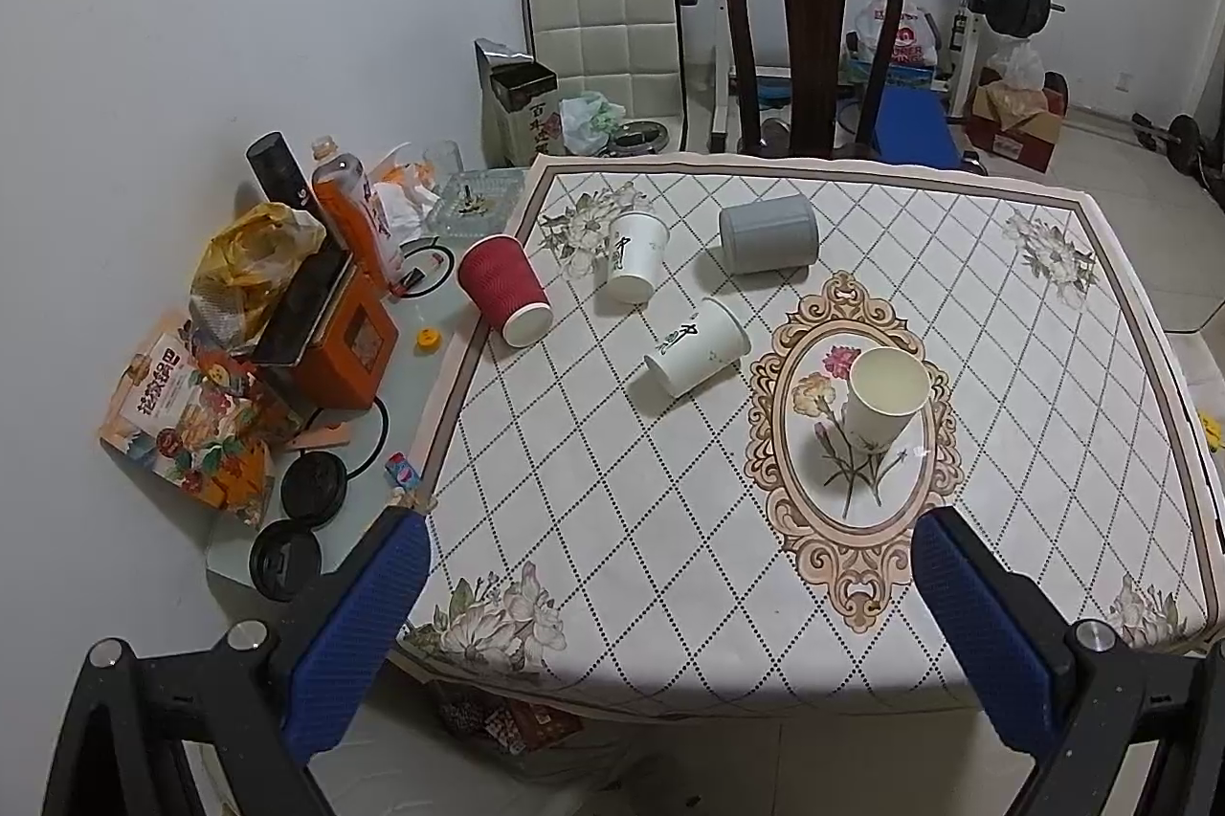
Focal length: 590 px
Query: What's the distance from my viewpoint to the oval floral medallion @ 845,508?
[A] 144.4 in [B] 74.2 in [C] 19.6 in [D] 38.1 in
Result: C
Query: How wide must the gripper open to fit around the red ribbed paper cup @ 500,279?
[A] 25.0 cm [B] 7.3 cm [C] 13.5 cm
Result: B
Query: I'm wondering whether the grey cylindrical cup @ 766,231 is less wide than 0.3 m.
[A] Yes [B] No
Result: A
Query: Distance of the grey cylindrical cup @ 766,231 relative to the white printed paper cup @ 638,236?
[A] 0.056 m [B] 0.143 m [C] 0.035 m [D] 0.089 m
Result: B
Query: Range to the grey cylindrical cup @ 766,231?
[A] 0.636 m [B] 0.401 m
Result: A
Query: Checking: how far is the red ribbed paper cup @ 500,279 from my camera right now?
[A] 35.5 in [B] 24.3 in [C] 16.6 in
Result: B
